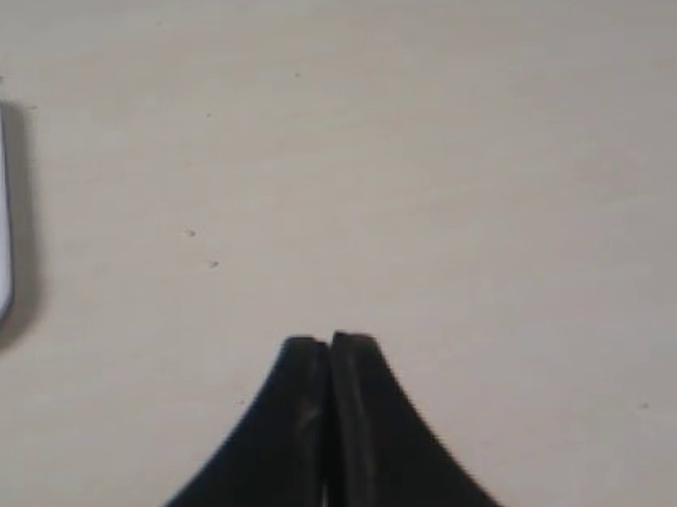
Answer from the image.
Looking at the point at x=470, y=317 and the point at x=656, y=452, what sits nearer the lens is the point at x=656, y=452.
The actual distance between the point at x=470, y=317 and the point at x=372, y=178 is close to 9.5 cm.
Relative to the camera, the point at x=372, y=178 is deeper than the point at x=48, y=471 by 10.2 cm.
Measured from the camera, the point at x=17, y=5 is 53.0 cm away.
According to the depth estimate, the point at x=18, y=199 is 39.1 cm from the camera.
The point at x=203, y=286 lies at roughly 34.8 cm from the camera.
